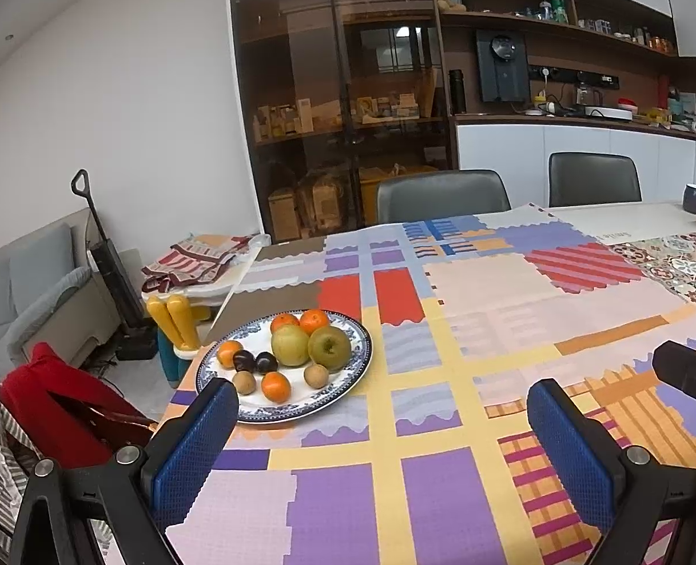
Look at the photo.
line length the spot at pixel (415, 335) to the patchwork tablecloth @ (433, 493) ... 23 centimetres
distance the spot at pixel (684, 239) to the spot at pixel (201, 292) ... 159 centimetres
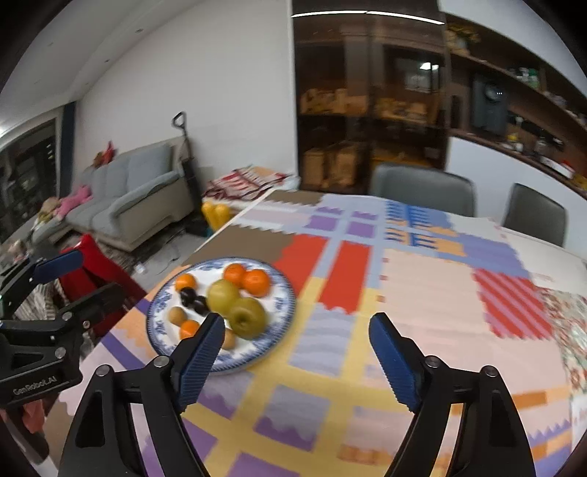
line length the spot at pixel (393, 341) to the plate @ (282, 312) ... 21 centimetres
distance the spot at pixel (311, 393) to the spot at pixel (428, 368) ... 18 centimetres
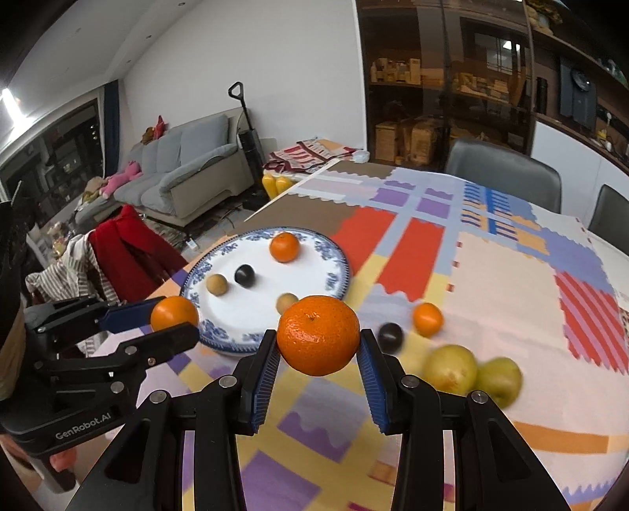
line length the plate @ (334, 252) to the chair @ (122, 244) ... 46 centimetres
distance the spot at pixel (131, 204) to the patchwork cloth @ (491, 283) ... 304 centimetres
